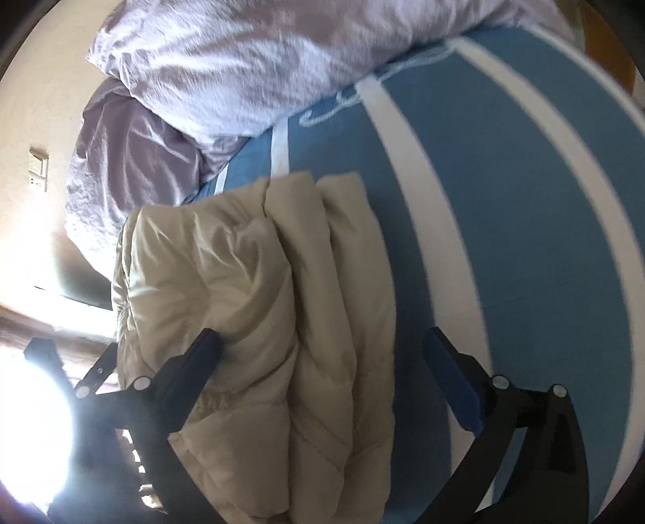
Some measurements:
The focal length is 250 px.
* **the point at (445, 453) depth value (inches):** 4.0
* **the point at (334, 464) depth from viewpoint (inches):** 3.7
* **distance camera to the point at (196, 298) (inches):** 4.7
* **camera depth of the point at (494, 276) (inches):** 4.6
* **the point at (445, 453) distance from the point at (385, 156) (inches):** 8.6
